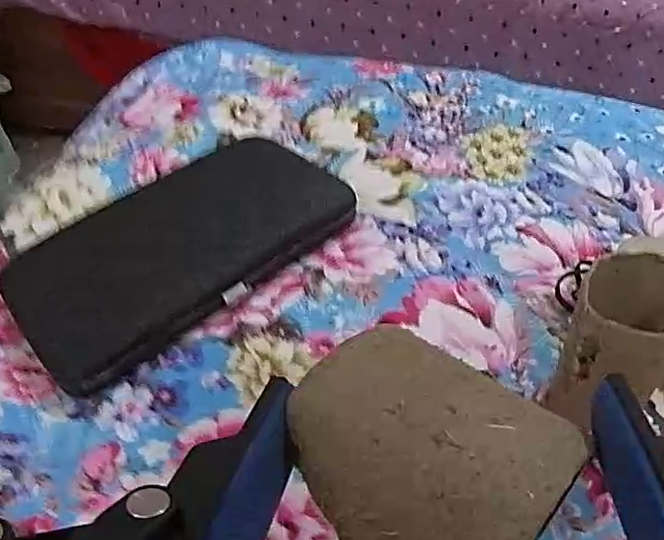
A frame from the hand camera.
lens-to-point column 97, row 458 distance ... 0.178 meters
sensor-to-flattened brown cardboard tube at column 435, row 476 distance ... 0.097 meters
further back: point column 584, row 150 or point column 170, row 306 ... point column 584, row 150
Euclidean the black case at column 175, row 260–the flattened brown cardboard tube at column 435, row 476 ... 0.161 meters
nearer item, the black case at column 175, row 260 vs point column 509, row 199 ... the black case at column 175, row 260
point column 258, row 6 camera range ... 0.918 meters
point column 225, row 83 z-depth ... 0.366 meters
